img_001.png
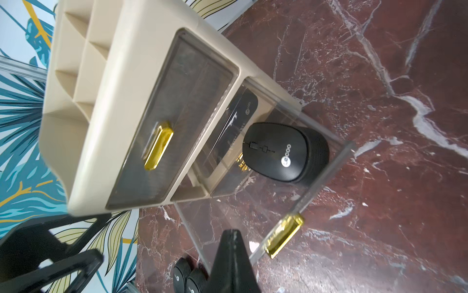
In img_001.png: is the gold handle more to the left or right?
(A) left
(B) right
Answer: (A) left
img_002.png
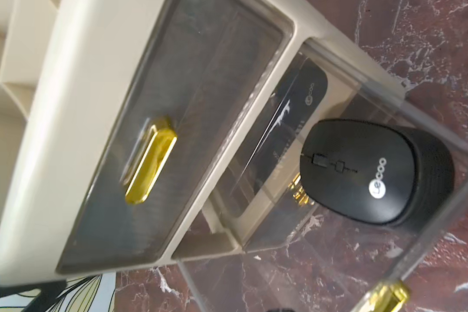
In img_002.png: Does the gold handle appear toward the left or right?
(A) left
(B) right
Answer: (A) left
